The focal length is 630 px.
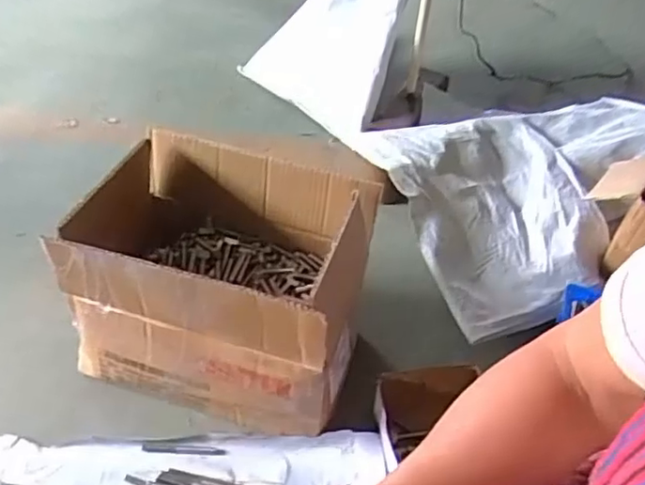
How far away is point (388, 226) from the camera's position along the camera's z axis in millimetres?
1144

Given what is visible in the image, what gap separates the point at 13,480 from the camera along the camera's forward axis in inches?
29.94

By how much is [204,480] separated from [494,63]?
1.290 meters

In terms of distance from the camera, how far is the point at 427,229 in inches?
40.88

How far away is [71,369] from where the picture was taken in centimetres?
86.7

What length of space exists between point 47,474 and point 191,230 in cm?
38.4

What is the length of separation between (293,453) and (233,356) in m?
0.170

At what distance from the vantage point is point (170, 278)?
67.7 centimetres

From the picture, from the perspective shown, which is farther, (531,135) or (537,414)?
(531,135)

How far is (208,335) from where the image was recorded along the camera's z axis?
730 mm

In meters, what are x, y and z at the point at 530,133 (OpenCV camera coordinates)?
(0.424, -0.221, 1.275)

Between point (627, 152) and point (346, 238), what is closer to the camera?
point (346, 238)

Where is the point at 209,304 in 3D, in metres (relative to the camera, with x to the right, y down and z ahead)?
(-0.123, 0.067, 0.684)

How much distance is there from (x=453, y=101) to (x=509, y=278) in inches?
24.19

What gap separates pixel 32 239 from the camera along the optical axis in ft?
3.668

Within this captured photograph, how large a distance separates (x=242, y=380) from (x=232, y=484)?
5.31 inches

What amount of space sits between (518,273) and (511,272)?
1.2 centimetres

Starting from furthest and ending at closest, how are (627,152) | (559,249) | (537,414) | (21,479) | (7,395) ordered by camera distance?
(627,152) > (559,249) > (7,395) > (21,479) > (537,414)

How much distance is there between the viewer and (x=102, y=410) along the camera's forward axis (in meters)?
0.855

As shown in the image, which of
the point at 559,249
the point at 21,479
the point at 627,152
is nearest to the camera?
the point at 21,479

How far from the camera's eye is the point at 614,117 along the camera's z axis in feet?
4.474

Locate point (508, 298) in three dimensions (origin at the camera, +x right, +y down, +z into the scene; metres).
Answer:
(0.295, 0.089, 0.996)

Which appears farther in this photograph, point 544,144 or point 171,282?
point 544,144
